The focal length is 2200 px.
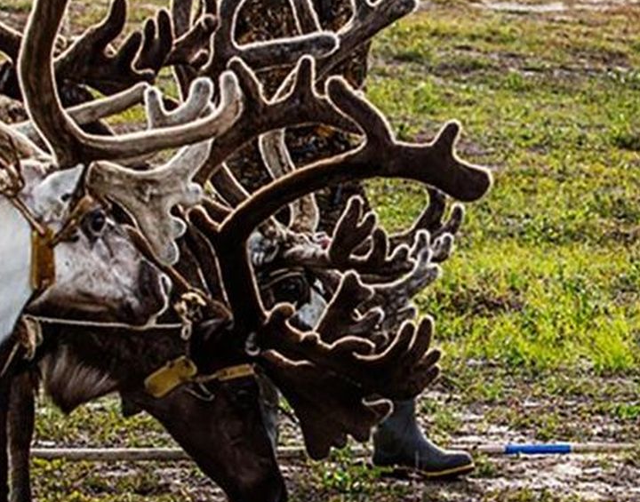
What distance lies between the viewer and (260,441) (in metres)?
7.29

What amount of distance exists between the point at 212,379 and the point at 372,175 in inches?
33.2

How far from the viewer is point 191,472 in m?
8.83

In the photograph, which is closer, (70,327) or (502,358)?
(70,327)

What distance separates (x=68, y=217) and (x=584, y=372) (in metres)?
5.11

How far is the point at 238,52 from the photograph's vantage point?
8.07 m

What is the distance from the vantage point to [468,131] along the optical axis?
1917cm

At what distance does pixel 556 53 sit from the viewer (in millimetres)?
25140

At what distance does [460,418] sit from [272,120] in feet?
10.1

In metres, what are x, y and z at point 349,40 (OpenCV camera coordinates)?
(0.11, -0.76, 7.92)

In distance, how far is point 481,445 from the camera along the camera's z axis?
31.0 ft

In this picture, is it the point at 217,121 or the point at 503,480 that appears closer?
the point at 217,121

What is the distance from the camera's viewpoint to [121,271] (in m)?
6.56

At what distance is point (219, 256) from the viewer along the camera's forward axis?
7.32 m

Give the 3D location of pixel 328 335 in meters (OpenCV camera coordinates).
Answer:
(0.03, 0.29, 7.56)

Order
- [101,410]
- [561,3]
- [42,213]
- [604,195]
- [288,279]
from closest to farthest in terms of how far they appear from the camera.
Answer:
1. [42,213]
2. [288,279]
3. [101,410]
4. [604,195]
5. [561,3]

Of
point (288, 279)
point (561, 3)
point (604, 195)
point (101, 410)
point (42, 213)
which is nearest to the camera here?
point (42, 213)

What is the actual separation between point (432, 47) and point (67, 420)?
50.5 ft

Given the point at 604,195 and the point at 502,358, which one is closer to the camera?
the point at 502,358

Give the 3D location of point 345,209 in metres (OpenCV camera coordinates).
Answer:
(0.10, -0.16, 8.34)

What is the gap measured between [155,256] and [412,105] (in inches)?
552

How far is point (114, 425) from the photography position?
9647 millimetres

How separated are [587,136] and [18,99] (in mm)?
11939
